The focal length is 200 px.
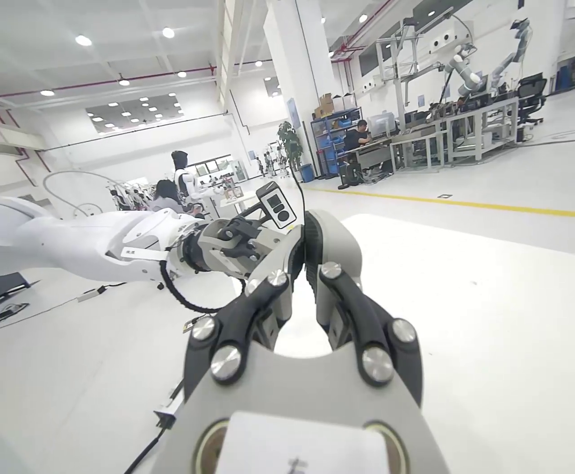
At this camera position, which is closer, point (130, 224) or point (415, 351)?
point (415, 351)

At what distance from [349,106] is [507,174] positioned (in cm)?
291.0

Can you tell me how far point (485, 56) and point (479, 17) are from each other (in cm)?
77.6

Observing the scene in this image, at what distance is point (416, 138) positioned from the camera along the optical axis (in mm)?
3251

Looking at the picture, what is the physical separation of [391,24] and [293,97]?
3995 mm

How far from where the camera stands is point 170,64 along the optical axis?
5.414 metres

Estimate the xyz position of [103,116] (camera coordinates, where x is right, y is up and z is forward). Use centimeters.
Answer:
(-548.6, 285.3, 544.3)

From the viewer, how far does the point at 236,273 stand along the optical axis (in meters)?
0.243

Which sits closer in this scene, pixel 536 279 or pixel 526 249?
pixel 536 279

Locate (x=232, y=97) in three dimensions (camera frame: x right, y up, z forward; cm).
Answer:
(-227.9, 390.6, 625.0)

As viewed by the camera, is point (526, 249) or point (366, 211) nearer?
point (526, 249)

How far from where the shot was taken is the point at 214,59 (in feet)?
19.434

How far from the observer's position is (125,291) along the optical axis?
2.498 metres

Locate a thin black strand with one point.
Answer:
(303, 204)

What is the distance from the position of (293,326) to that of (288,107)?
474.4cm

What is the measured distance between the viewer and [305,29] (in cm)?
361.3

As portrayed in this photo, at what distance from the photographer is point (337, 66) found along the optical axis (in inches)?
245.32

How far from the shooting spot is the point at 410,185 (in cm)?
297.1
